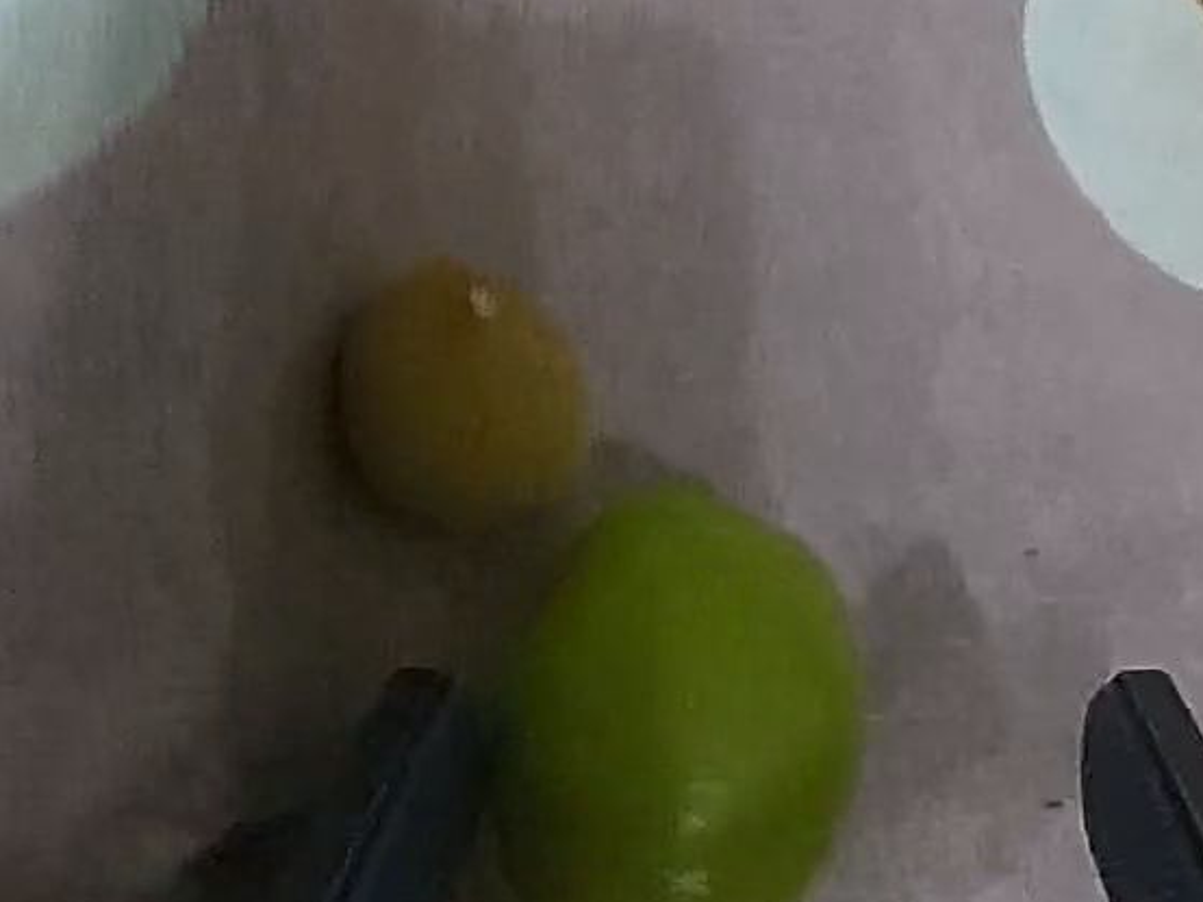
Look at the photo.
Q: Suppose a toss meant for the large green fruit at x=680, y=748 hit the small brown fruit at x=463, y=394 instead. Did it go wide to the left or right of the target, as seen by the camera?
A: left
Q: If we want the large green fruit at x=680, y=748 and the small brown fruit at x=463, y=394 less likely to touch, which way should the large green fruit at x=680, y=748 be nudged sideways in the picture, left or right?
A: right
